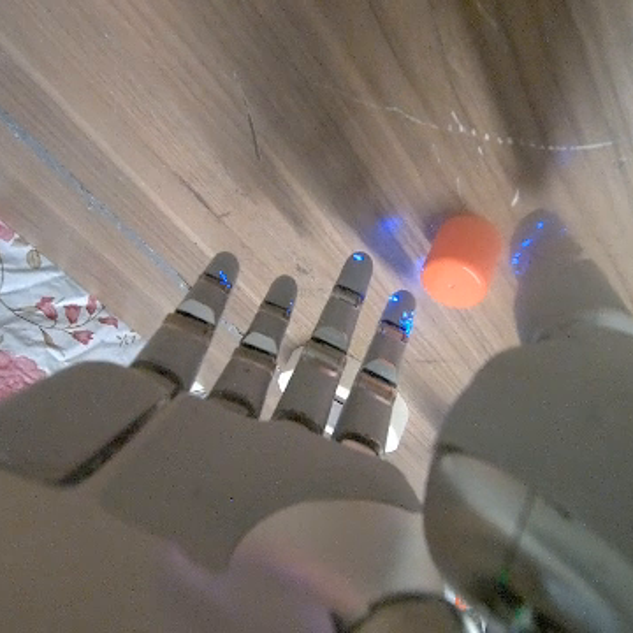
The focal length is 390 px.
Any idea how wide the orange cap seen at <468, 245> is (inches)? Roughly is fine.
1 in

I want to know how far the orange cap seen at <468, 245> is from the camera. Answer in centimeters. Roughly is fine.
15 cm

